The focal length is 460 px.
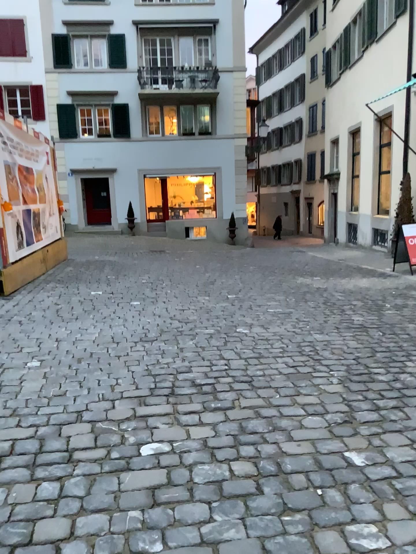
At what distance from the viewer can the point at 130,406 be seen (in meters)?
2.83

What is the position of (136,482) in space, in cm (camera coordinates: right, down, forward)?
(-32, 96, 207)

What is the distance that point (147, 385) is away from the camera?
10.4 ft

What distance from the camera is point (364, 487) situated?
205cm

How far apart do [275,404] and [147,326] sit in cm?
201

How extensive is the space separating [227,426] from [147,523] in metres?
0.84

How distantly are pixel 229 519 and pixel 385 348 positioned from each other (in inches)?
101

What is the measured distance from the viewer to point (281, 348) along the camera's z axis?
13.1 ft

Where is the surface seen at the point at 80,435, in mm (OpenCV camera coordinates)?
(-687, 889, 2484)

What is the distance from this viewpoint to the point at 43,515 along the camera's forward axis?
186 centimetres

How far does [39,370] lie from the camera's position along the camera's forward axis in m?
3.43

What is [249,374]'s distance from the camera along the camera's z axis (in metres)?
3.38

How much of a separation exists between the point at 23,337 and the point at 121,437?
7.23 feet

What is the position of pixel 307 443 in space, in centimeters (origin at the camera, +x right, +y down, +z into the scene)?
(53, 90, 240)

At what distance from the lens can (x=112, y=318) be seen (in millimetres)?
4891

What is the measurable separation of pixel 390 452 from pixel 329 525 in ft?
2.25

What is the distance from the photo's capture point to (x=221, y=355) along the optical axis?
379 centimetres

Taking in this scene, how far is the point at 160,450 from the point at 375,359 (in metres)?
2.10
